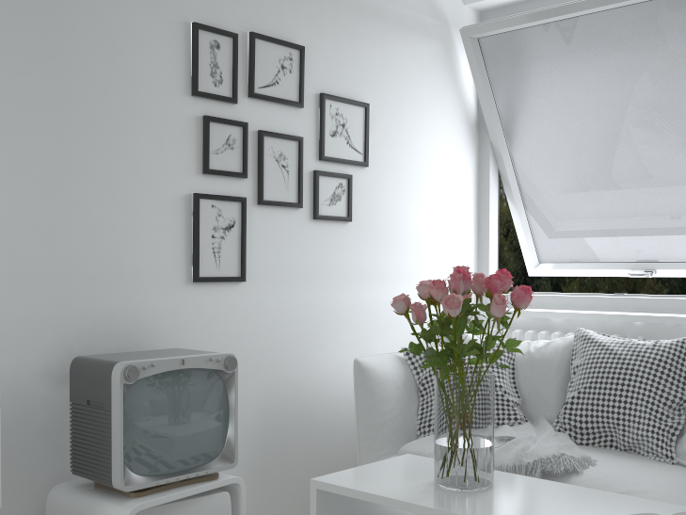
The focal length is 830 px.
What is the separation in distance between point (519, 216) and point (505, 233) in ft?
15.5

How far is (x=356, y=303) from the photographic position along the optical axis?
3.50m

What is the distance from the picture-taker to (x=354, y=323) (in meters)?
3.49

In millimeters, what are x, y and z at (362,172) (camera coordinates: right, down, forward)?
(83, -356, 3542)

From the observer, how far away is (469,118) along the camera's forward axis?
4.15 m

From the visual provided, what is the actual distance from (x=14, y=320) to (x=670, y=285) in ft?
22.0

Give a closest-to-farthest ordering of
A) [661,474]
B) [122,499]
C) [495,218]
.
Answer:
[122,499], [661,474], [495,218]

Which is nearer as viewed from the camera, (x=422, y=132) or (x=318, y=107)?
(x=318, y=107)

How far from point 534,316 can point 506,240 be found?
5273 mm

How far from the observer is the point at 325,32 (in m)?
3.38

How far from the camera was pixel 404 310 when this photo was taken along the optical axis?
7.45 ft

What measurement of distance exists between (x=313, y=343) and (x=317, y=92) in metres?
0.99

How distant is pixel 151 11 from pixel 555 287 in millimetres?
6525

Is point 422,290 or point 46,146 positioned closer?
point 422,290

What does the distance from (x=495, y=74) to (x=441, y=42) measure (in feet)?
0.97

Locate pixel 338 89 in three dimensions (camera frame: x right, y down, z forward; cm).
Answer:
(-2, -68, 343)

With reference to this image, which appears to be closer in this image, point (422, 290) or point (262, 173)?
point (422, 290)

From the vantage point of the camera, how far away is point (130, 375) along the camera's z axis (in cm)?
219

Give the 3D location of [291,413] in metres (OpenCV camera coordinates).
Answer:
(-0.20, 0.61, 3.21)

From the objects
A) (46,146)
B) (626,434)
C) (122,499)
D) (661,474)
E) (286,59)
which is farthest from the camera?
(286,59)

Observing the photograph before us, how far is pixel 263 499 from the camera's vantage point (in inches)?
122

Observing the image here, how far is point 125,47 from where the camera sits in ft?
8.79

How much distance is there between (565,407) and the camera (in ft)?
10.3
